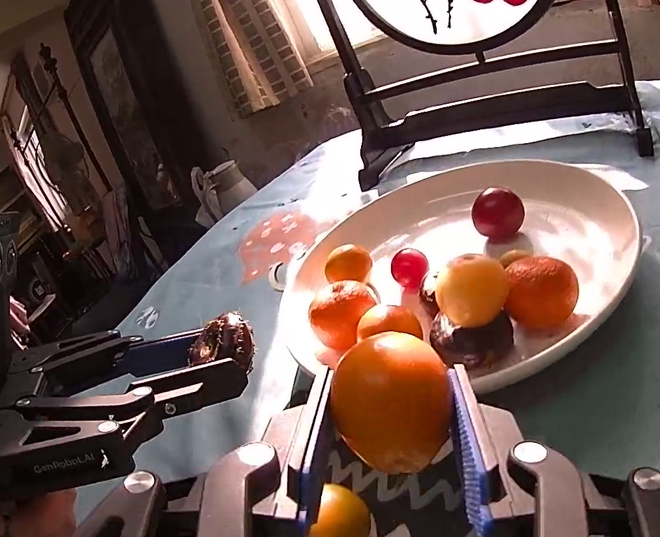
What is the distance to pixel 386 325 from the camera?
0.21 m

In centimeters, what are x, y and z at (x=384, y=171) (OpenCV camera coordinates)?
(7.3, -13.4, 53.9)

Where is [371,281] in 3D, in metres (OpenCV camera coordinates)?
(0.033, 0.011, 0.318)

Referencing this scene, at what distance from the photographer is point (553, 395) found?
17.0cm

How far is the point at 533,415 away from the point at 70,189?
292.8cm

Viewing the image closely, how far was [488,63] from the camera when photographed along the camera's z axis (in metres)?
0.40

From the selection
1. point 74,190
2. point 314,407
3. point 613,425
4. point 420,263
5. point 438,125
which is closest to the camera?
point 314,407

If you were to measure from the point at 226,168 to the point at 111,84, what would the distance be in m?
0.99

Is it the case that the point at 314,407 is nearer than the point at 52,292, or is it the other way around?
the point at 314,407

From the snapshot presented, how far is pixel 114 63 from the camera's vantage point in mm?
1420

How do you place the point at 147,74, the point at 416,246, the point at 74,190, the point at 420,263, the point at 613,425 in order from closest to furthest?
the point at 613,425 < the point at 420,263 < the point at 416,246 < the point at 147,74 < the point at 74,190

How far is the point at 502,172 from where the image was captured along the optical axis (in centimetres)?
33.1

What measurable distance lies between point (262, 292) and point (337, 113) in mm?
913

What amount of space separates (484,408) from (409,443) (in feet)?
0.07

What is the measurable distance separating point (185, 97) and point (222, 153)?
1.005 ft

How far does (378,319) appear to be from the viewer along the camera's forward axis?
0.22 metres

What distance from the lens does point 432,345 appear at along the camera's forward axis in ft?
0.68

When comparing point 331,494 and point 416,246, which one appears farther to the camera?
point 416,246

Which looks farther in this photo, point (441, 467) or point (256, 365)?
point (256, 365)

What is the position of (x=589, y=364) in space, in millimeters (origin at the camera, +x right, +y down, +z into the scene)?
(132, 50, 171)

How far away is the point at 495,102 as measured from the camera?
42.9cm

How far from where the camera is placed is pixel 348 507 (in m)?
0.15

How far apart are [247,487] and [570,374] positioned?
6.81 inches
